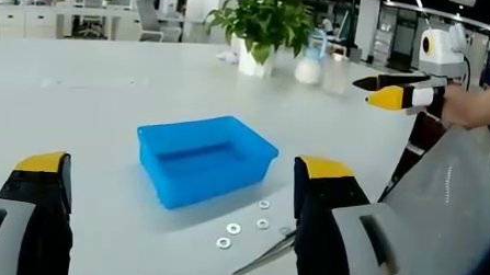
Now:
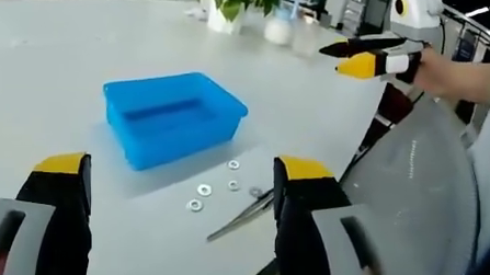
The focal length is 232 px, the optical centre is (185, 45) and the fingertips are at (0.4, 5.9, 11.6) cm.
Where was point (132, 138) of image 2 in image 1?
[164, 178]
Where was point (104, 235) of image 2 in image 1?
[132, 266]
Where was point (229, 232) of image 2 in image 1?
[255, 268]
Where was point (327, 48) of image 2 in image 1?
[358, 82]
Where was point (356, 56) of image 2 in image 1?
[385, 88]
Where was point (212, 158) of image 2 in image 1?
[242, 198]
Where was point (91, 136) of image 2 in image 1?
[124, 176]
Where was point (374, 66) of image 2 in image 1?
[401, 98]
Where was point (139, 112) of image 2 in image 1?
[173, 154]
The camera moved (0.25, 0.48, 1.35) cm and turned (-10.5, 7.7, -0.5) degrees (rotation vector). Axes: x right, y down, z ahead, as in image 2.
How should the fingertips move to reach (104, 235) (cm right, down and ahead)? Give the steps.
In image 1: (132, 266)
Lens distortion: too large to triangulate
Depth by eye ≈ 14.9 cm
Right of the camera ≈ -7.4 cm
Down from the camera ≈ 17.4 cm
From the fingertips = (right, down, depth) - fingertips = (-7.4, 17.4, 14.9) - (0.4, 5.9, 11.6) = (-7.8, 11.5, 3.3) cm
If I closed now, would that point be between the fingertips? no
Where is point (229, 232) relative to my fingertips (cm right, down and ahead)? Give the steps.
In image 1: (255, 268)
Lens distortion: too large to triangulate
Depth by eye ≈ 17.2 cm
Right of the camera ≈ 4.4 cm
Down from the camera ≈ 18.7 cm
From the fingertips = (right, down, depth) - fingertips = (4.4, 18.7, 17.2) - (0.4, 5.9, 11.6) = (4.0, 12.8, 5.6) cm
If I closed now, would that point be between the fingertips? no
